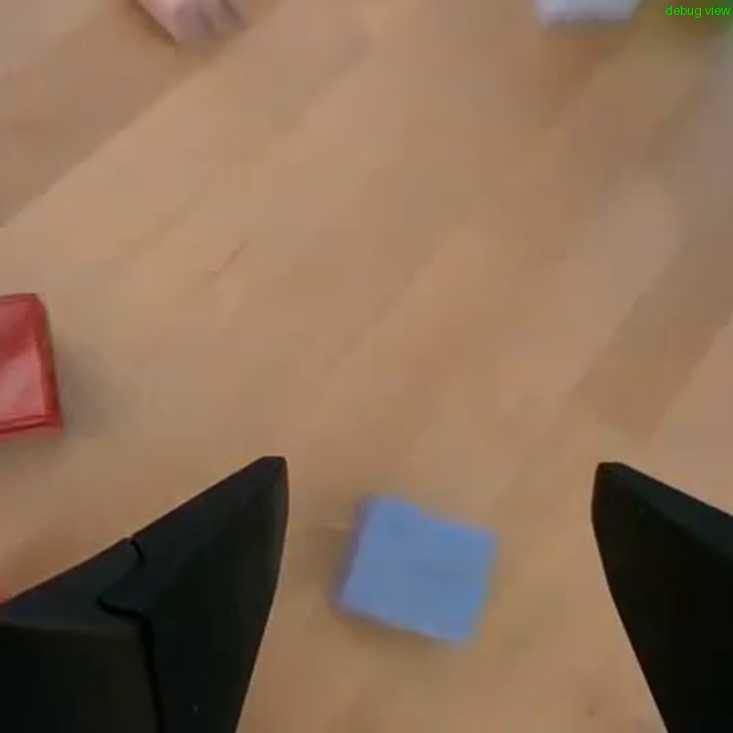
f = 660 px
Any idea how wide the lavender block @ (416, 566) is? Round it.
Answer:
6 centimeters
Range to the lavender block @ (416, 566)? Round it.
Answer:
26 centimeters
